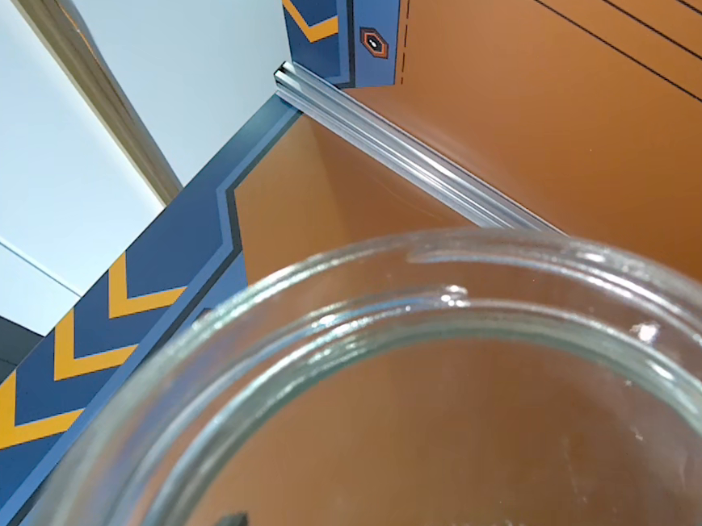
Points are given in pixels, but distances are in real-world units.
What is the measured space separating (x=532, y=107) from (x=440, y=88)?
0.433 ft

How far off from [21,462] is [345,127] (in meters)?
0.539

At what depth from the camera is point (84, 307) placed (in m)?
0.766

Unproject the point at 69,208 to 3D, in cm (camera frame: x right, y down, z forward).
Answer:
(-103.6, -20.7, 239.9)

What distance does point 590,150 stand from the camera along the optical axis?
57.8 cm

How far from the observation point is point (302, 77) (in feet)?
2.774

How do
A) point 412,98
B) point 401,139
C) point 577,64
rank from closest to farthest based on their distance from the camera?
point 577,64 < point 412,98 < point 401,139

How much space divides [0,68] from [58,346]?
4.616 feet

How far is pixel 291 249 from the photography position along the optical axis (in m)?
0.786

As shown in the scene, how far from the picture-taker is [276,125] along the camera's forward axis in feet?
2.815

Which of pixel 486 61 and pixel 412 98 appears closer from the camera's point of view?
pixel 486 61

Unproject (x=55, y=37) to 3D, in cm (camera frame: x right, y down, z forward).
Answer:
(-86.5, -65.0, 188.0)

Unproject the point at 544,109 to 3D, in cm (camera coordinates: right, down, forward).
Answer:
(22.0, -16.4, 57.9)

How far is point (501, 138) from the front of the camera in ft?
2.196

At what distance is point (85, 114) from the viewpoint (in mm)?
2157

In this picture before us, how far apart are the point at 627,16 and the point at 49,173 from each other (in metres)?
2.191

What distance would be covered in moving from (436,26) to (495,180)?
0.237 metres

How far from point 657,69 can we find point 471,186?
356mm

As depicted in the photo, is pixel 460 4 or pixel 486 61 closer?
pixel 460 4

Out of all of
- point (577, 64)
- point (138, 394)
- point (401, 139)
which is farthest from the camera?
point (401, 139)

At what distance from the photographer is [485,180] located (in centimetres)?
76.7

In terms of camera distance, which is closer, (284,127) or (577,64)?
(577,64)

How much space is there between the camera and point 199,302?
0.763 metres
